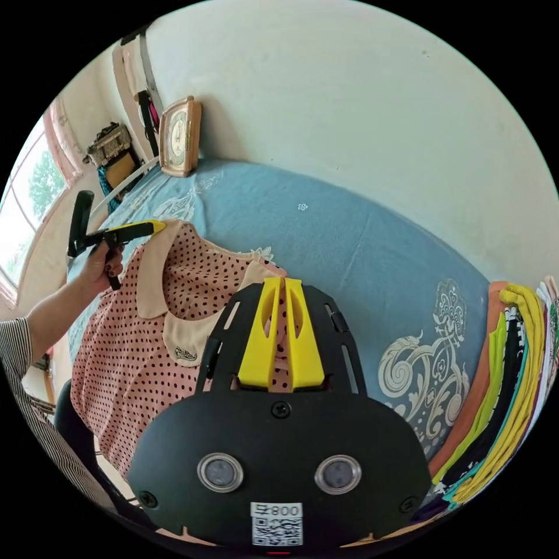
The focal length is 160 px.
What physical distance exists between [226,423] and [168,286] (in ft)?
1.162

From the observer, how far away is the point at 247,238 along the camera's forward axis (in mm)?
365

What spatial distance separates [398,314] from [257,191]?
484mm

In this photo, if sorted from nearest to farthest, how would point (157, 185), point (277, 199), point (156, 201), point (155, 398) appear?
point (155, 398) → point (277, 199) → point (156, 201) → point (157, 185)

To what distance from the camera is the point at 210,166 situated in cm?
60.1

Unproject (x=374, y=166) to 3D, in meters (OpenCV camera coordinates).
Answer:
(0.254, -0.319, 0.329)

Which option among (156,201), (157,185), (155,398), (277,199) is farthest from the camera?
(157,185)

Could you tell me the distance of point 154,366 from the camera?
0.824 feet

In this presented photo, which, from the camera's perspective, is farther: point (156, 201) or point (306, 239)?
point (156, 201)

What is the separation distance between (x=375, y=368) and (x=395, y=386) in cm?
5.4

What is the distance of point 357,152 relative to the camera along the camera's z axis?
32.9 cm

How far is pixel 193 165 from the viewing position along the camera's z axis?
584 millimetres

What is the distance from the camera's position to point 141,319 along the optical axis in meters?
0.282

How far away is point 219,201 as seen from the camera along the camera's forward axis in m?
0.450

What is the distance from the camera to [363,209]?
36.8cm

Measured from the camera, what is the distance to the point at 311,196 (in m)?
0.406

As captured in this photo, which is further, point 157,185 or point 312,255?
point 157,185

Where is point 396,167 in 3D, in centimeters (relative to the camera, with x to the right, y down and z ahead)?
(29.9, -30.1, 28.9)

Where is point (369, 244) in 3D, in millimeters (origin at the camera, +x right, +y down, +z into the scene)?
(195, -88, 320)

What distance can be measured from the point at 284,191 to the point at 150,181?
3.016ft

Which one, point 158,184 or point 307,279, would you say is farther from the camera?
point 158,184

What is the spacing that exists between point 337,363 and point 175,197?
76.1cm

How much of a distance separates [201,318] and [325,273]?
0.249 metres
